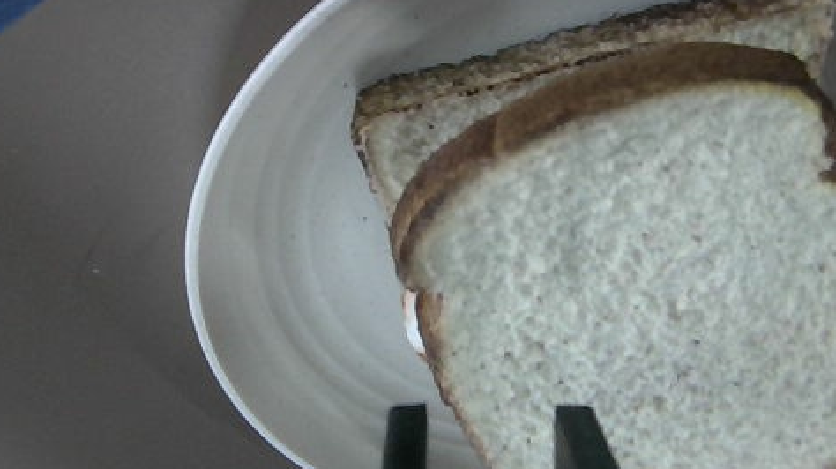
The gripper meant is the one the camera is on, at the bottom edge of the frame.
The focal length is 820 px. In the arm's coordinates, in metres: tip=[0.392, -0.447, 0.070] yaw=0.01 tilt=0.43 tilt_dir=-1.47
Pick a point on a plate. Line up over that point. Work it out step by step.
Plate: pixel (291, 275)
Where the gripper would land: (483, 396)
Gap right in the image ≈ -0.046 m
Gap up in the image ≈ -0.005 m (measured parallel to the ground, though from here the point appears above the landing spot)
Image right, in the arm's axes = (cos(yaw), sin(yaw)) = (cos(0.01), sin(0.01)) = (1.000, 0.010)
Image up, in the arm's axes = (-sin(yaw), cos(yaw)) = (-0.010, 1.000)
Move = gap right * image right + gap up * image up = -0.046 * (1.000, 0.010) + (-0.005) * (-0.010, 1.000) = (-0.046, -0.005) m
Target = tip + move = (0.392, -0.447) + (-0.046, -0.005) = (0.346, -0.452) m
Length of the move = sqrt((-0.046)^2 + (-0.005)^2) = 0.046 m
Lined up already (within 0.02 m)? 0.046 >= 0.02, so no
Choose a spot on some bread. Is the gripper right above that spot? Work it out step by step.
Bread: pixel (651, 244)
Where the gripper would land: (483, 396)
Gap right in the image ≈ 0.035 m
Gap up in the image ≈ 0.032 m
Image right, in the arm's axes = (cos(yaw), sin(yaw)) = (cos(0.01), sin(0.01)) = (1.000, 0.010)
Image up, in the arm's axes = (-sin(yaw), cos(yaw)) = (-0.010, 1.000)
Move = gap right * image right + gap up * image up = 0.035 * (1.000, 0.010) + 0.032 * (-0.010, 1.000) = (0.035, 0.032) m
Target = tip + move = (0.392, -0.447) + (0.035, 0.032) = (0.427, -0.415) m
Length of the move = sqrt(0.035^2 + 0.032^2) = 0.047 m
Lined up (within 0.02 m)? 0.047 >= 0.02, so no
